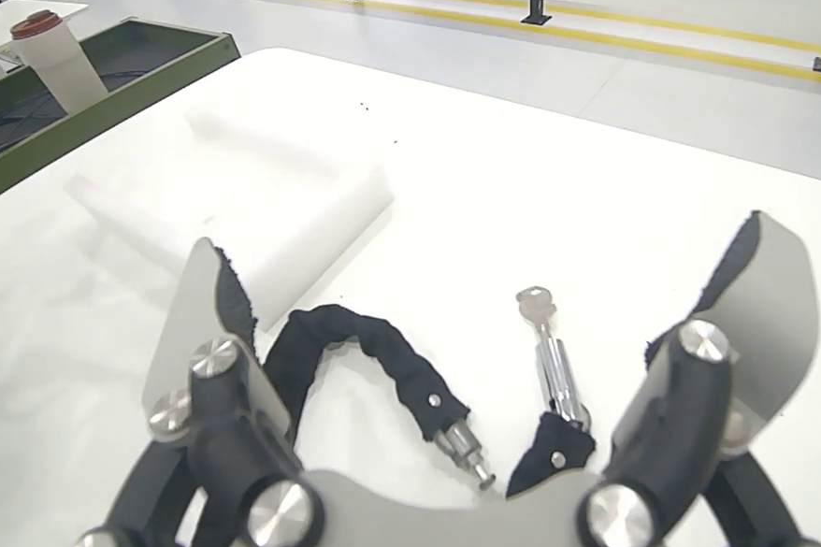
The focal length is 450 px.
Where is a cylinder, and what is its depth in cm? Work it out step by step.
Location: (45, 42)
Opposite edges: (38, 75), (80, 47)
Span in pixels = √((80 - 38)² + (75 - 47)²) = 50 px
Real span ≈ 7.4 cm
Distance = focal length × real span / span in pixels = 450 × 7.4 / 50 = 66.6 cm
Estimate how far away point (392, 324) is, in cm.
29.2
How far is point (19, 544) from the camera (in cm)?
22.9
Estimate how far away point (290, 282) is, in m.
0.321
